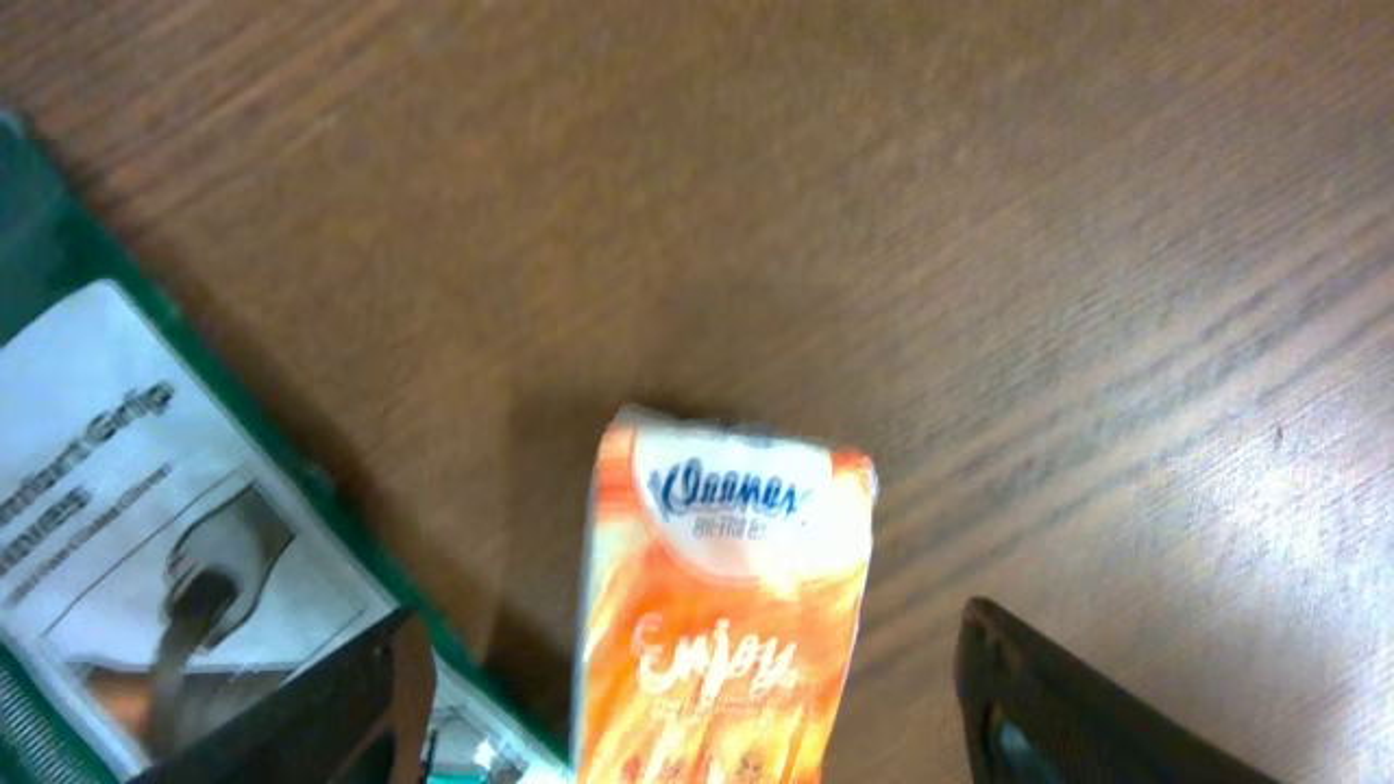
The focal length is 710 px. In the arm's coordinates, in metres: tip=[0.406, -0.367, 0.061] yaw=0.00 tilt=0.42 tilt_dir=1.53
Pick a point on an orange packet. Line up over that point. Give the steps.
Orange packet: pixel (728, 545)
Going straight down, the gripper lands at: (691, 573)
Offset right in the picture ≈ 0.006 m
Offset up in the picture ≈ 0.005 m
Picture right, in the arm's axes = (cos(yaw), sin(yaw)) = (cos(0.00), sin(0.00)) = (1.000, 0.000)
Picture up, in the arm's axes = (-sin(yaw), cos(yaw)) = (0.000, 1.000)
Move = offset right × picture right + offset up × picture up = 0.006 × (1.000, 0.000) + 0.005 × (0.000, 1.000) = (0.006, 0.005) m
New position = tip + move = (0.406, -0.367) + (0.006, 0.005) = (0.412, -0.362) m
Length of the move = √(0.006² + 0.005²) = 0.008 m
Lined up already (within 0.02 m)? 0.008 < 0.02, so yes
